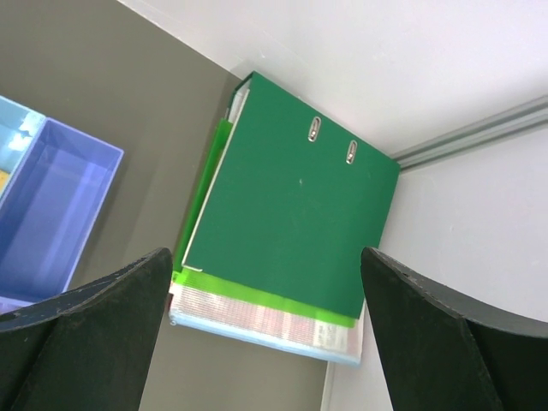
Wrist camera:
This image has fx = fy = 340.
Is pixel (286, 139) more distant from the camera than 900 mm? (Y/N) Answer: N
Is pixel (336, 180) more distant from the camera than 770 mm? (Y/N) Answer: N
Is pixel (461, 70) more distant from the camera than 560 mm? (Y/N) Answer: N
Is pixel (145, 355) more distant from the camera than 70 mm? (Y/N) Answer: Y
Is pixel (115, 93) more distant from the camera than 200 mm? (Y/N) Answer: Y
Is pixel (277, 324) more distant from the camera than 200 mm? (Y/N) Answer: Y
